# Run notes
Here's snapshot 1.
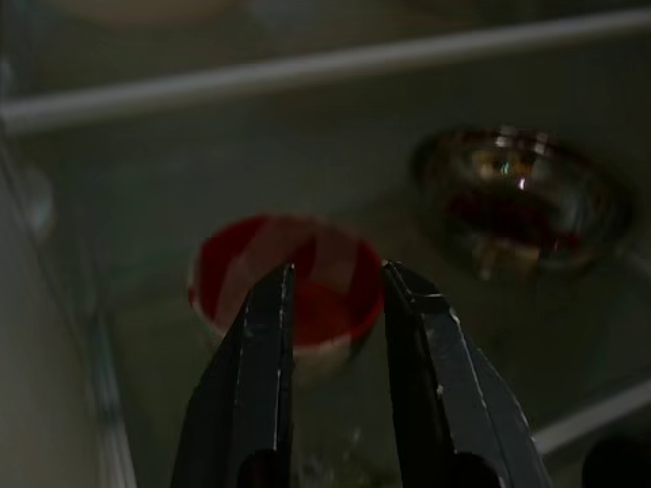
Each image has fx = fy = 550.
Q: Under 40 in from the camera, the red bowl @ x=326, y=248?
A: Yes.
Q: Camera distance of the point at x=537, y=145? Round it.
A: 19 in.
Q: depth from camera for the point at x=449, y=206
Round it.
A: 18 in.
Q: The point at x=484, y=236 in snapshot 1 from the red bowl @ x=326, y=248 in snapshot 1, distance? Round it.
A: 4 in.
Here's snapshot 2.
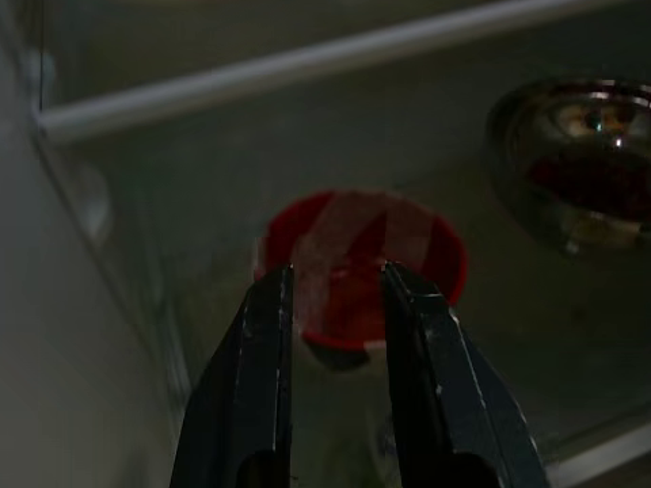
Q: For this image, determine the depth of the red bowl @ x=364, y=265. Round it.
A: 15 in.
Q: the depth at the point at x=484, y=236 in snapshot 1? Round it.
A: 15 in.
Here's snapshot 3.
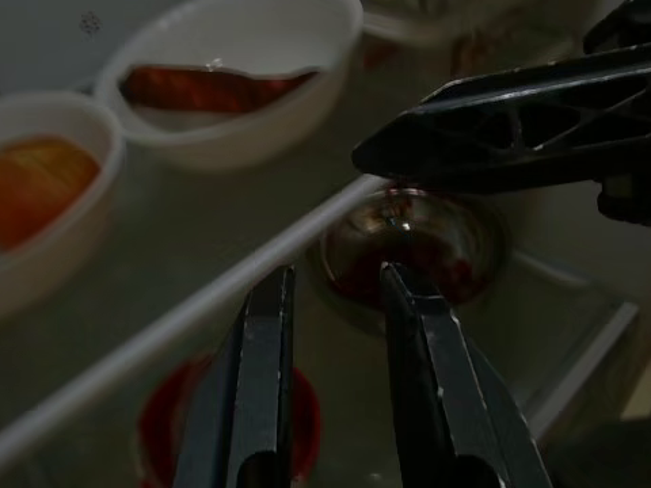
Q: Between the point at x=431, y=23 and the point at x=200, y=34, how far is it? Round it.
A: 6 in.
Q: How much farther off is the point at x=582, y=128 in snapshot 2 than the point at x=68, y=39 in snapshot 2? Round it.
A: 8 in.
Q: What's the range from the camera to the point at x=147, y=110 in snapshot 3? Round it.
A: 13 in.
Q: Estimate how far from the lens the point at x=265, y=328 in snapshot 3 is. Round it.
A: 3 in.
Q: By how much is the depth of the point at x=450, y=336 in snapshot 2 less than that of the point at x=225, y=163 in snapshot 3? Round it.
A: 8 in.
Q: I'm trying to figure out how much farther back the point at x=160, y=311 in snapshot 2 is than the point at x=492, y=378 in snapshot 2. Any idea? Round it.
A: 12 in.
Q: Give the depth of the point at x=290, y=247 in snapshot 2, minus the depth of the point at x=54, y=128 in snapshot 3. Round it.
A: 3 in.
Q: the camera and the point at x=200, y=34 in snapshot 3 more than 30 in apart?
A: No.
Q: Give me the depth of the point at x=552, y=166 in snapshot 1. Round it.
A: 19 in.
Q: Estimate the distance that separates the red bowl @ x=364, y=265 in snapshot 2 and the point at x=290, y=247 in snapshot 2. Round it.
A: 2 in.
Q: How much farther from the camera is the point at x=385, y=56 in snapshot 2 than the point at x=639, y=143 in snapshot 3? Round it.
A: 3 in.
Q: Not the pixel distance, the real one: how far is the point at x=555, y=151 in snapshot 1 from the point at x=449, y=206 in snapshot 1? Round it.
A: 4 in.
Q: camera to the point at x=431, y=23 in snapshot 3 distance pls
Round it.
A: 12 in.
